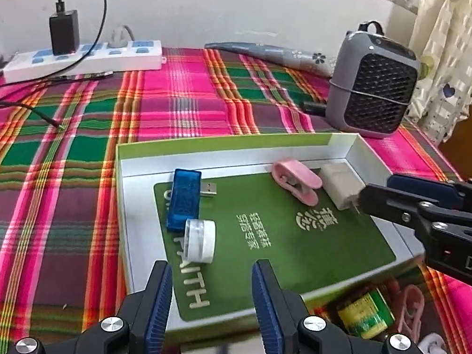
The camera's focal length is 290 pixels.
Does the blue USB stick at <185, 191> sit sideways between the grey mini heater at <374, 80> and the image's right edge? no
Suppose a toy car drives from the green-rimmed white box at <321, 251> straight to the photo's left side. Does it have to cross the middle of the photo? yes
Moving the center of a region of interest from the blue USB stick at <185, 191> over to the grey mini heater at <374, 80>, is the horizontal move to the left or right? right
